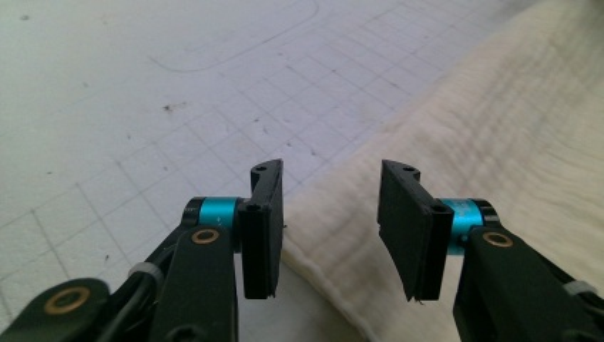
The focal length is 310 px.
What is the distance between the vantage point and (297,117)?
180 millimetres

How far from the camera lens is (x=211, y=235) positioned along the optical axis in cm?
6.8

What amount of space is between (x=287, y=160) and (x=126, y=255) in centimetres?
8.4

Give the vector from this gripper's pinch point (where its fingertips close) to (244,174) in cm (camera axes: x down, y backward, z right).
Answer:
(-0.6, -4.1, -3.9)

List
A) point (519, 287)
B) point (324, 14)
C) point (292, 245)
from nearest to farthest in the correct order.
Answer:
point (519, 287)
point (292, 245)
point (324, 14)

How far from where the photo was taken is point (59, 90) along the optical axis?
0.18m

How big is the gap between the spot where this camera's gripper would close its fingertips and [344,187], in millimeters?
16

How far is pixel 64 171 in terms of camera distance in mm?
150

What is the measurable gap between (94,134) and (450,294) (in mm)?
184

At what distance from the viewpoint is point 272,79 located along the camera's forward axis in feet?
0.65

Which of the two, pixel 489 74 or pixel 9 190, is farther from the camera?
pixel 489 74

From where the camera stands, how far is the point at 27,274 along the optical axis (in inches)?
4.77

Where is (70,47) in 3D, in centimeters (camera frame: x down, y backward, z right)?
(-8.4, -20.8, -15.7)

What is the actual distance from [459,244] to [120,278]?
123mm

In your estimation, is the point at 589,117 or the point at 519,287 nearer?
the point at 519,287

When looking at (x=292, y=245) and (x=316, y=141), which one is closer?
(x=292, y=245)

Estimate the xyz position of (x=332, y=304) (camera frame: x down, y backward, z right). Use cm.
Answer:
(4.6, -10.6, 1.0)

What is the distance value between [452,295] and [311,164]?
0.281 ft

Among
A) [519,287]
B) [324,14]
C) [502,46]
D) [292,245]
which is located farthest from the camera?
[324,14]

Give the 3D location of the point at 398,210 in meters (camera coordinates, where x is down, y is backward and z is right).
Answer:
(0.011, -0.089, 0.027)

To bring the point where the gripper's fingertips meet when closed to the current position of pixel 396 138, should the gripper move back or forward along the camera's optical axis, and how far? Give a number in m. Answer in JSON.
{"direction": "forward", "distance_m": 0.042}

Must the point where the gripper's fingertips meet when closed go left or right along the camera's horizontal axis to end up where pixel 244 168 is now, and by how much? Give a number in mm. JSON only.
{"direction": "left", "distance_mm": 39}

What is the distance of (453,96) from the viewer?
0.588 ft

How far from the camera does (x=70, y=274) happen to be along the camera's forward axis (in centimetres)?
12.2

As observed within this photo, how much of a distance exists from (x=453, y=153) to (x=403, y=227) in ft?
0.32

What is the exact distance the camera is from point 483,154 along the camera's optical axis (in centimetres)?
16.5

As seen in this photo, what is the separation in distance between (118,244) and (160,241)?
17 millimetres
